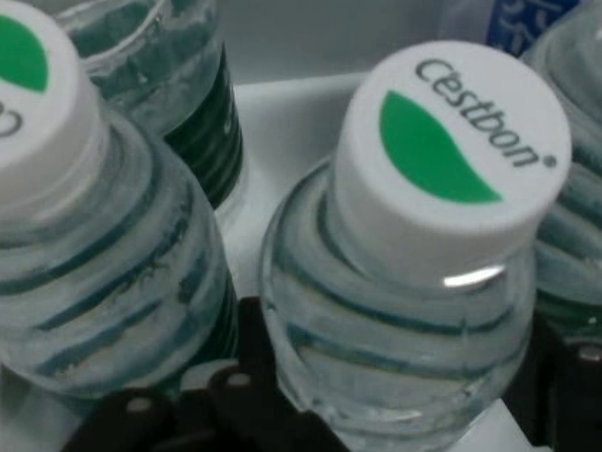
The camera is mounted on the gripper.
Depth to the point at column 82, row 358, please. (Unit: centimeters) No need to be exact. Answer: 17
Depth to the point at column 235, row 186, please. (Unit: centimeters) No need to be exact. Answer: 29
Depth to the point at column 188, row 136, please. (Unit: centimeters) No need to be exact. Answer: 24
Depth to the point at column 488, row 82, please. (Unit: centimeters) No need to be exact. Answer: 13
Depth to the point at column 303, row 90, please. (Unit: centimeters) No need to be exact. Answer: 34
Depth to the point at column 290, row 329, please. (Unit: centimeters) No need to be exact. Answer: 16
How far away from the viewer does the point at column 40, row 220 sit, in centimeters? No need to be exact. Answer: 14
